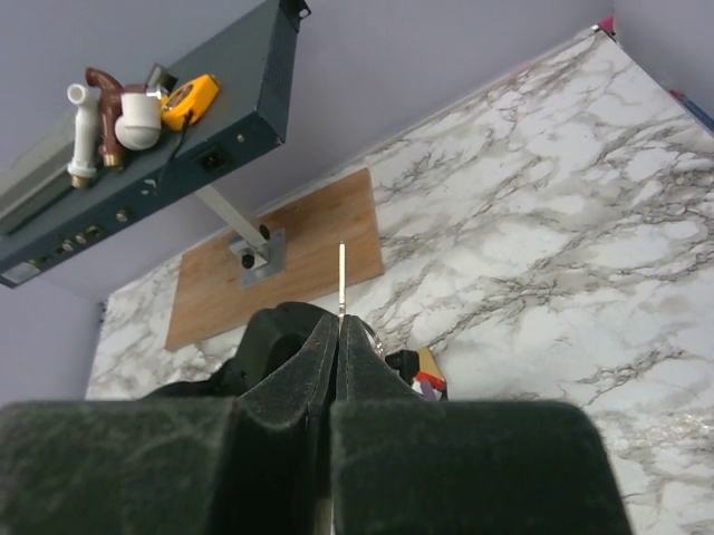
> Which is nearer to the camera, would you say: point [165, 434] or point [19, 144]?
Point [165, 434].
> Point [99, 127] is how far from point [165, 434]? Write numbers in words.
Twenty-one inches.
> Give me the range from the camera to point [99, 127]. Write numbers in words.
Nineteen inches.
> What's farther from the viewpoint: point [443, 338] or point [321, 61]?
Point [321, 61].
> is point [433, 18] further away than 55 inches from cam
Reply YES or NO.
NO.
